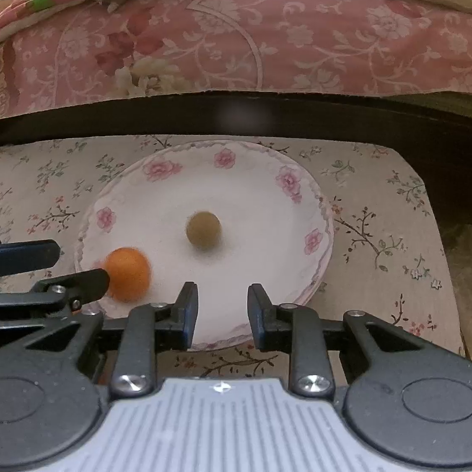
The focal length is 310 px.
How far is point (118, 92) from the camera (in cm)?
30.9
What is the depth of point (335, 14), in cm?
22.7
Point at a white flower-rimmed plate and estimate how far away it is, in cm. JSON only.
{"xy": [260, 195], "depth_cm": 25.2}
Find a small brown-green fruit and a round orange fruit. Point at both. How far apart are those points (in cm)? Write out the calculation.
Small brown-green fruit: at (203, 229), depth ≈ 22.0 cm
Round orange fruit: at (127, 273), depth ≈ 19.1 cm
Gap in the image plane ≈ 5.4 cm
Depth gap = 22.0 - 19.1 = 2.9 cm
Straight-line distance = sqrt(gap in the image plane^2 + depth gap^2) = sqrt(5.4^2 + 2.9^2) = 6.1 cm
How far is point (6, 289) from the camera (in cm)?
22.7
